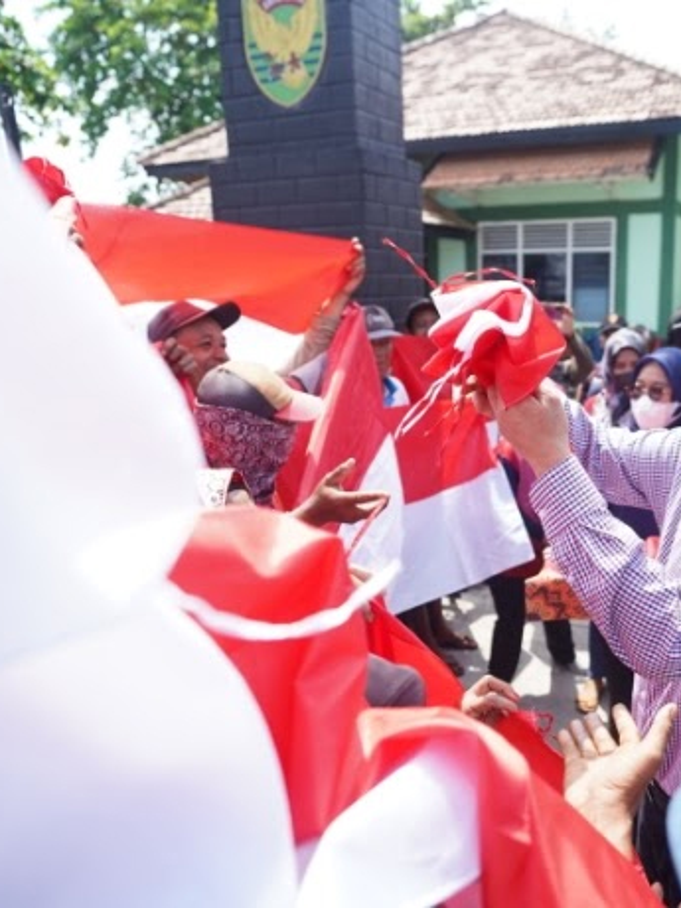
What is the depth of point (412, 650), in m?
1.414
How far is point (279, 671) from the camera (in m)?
0.880
